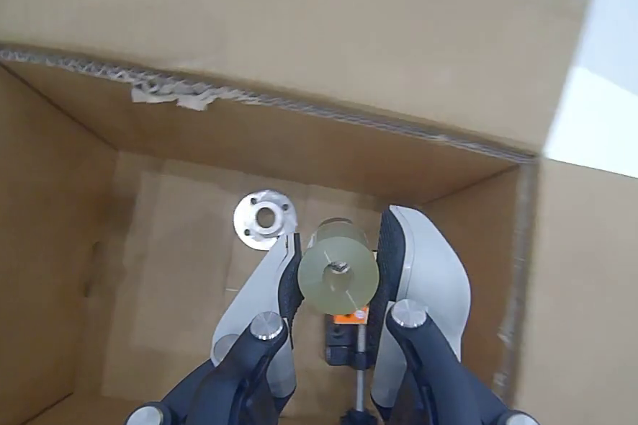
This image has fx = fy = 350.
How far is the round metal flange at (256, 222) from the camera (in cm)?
32.2
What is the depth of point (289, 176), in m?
0.327
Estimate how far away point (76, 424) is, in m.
0.259
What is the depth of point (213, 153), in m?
0.291
